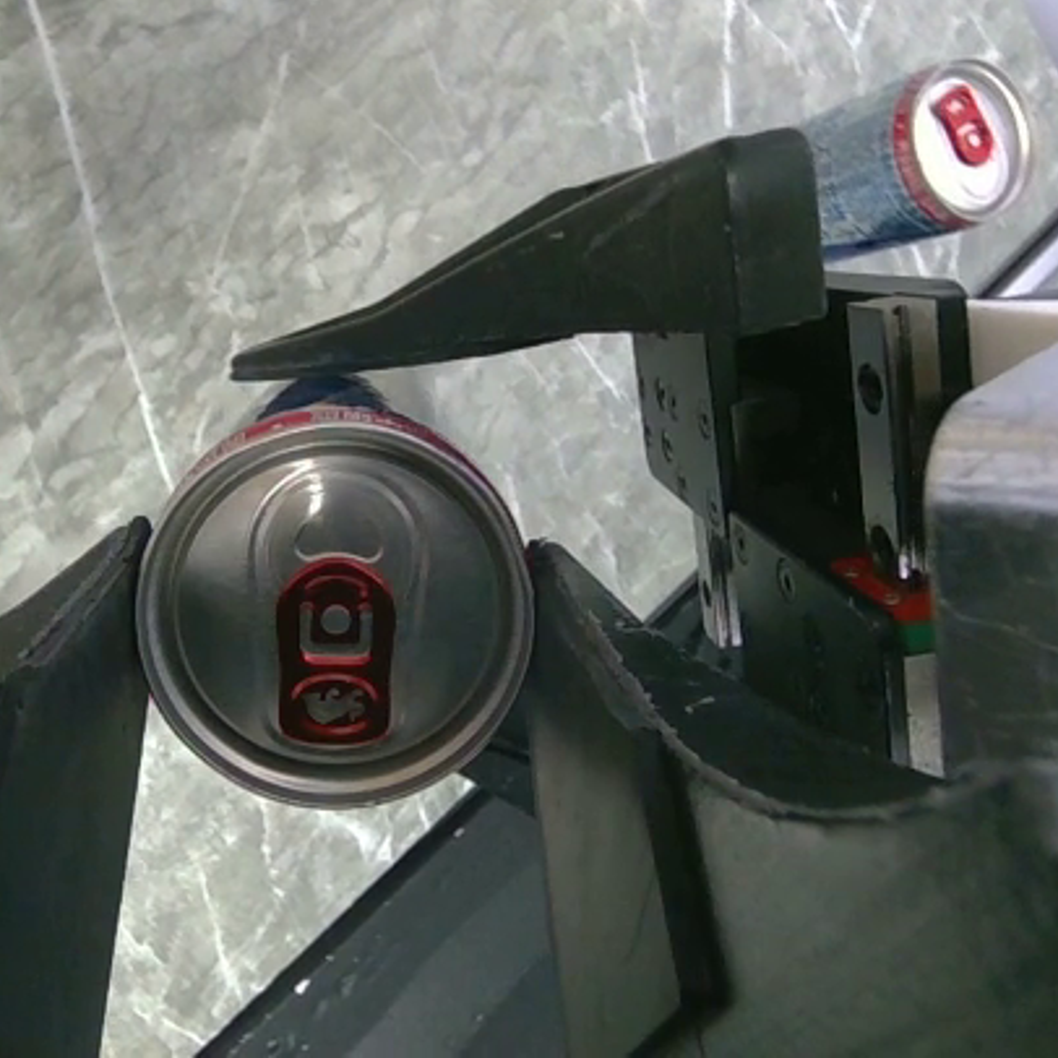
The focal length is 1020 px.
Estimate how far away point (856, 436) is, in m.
0.14
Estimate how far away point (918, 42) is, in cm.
48.0
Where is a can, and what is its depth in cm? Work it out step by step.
Position in the image: (332, 577)
Opposite edges: (204, 460), (466, 760)
Size in pixels = √((466 − 204)² + (760 − 460)²) = 398 px
True size ≈ 5.2 cm
Depth = focal length × true size / size in pixels = 1020 × 5.2 / 398 = 13.3 cm
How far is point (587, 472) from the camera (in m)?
0.42
